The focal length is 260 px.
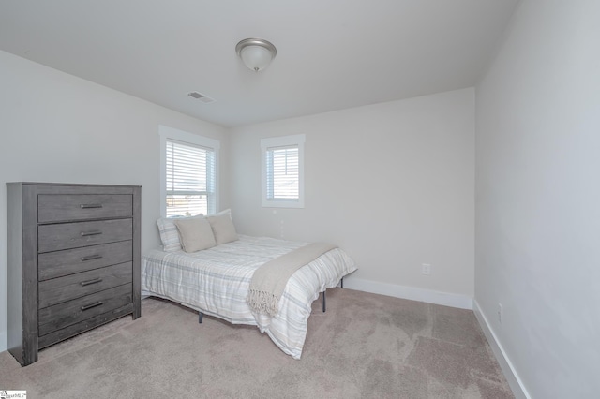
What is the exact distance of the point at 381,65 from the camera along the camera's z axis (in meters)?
2.32

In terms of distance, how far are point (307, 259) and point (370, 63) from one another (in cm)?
193

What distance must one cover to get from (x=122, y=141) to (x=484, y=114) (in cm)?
382

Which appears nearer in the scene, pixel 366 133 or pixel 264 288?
pixel 264 288

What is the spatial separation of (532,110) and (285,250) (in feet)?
8.02

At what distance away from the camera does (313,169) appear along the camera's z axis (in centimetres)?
374

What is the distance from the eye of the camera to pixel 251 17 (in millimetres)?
1701

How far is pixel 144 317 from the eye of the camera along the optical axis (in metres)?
2.67

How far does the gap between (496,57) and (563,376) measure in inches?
86.5

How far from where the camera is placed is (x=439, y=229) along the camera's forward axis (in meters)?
3.02

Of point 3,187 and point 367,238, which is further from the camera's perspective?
point 367,238

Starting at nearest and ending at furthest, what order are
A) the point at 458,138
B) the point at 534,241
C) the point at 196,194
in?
1. the point at 534,241
2. the point at 458,138
3. the point at 196,194

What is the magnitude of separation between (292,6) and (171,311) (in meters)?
3.04

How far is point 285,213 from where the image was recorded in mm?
3967

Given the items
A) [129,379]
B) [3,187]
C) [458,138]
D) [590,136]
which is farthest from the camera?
[458,138]

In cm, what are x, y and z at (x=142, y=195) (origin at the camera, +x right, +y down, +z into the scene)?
(-194, -5, 318)

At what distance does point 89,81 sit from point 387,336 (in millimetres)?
3833

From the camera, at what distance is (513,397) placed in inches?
62.9

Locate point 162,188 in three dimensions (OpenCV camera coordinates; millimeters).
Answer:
(-1819, -143, 3414)

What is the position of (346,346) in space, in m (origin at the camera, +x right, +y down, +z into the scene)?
(0.39, 1.23, 2.16)

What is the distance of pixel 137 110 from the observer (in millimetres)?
3094

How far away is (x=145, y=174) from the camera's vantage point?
3.21 meters

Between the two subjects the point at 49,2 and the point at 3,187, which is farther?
the point at 3,187
